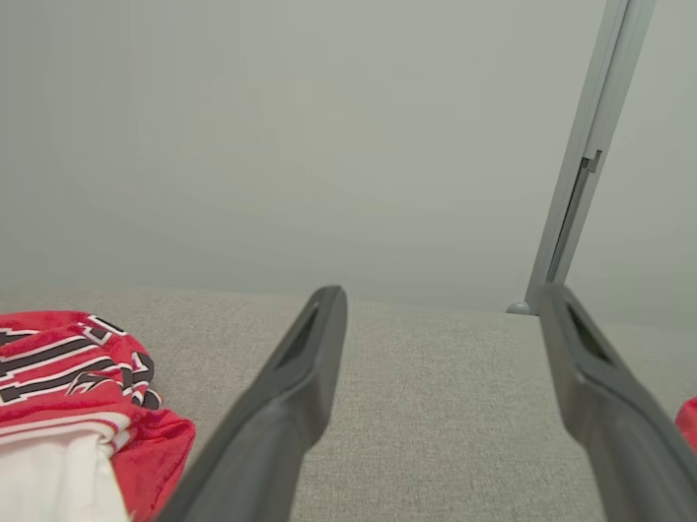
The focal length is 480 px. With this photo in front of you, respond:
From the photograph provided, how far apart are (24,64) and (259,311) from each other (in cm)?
46.3

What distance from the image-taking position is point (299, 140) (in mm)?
675

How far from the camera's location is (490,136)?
66.4 cm

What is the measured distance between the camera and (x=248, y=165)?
0.689 metres

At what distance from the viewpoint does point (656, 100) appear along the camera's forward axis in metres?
0.638

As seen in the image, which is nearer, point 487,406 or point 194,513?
point 194,513

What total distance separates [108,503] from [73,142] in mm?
615

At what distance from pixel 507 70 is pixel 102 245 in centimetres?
60.4

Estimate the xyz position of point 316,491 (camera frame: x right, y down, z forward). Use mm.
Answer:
(-16, 120, 256)

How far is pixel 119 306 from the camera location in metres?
0.428

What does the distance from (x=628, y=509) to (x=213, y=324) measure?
37.6cm

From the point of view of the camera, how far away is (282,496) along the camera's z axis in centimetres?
7.5

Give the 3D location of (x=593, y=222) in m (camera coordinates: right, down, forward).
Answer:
(0.391, -0.064, 0.717)

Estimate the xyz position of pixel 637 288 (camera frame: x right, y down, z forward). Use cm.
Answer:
(49.5, 4.7, 75.6)

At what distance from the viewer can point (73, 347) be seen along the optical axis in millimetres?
276

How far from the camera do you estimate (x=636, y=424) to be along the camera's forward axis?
6.3 centimetres

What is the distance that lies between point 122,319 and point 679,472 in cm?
40.7

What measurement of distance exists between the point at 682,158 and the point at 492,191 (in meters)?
0.311

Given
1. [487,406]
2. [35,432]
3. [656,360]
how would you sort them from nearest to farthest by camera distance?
[35,432]
[487,406]
[656,360]

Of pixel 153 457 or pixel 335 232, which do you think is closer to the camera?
pixel 153 457

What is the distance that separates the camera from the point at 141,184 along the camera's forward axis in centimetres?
70.3

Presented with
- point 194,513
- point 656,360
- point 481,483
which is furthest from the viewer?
point 656,360
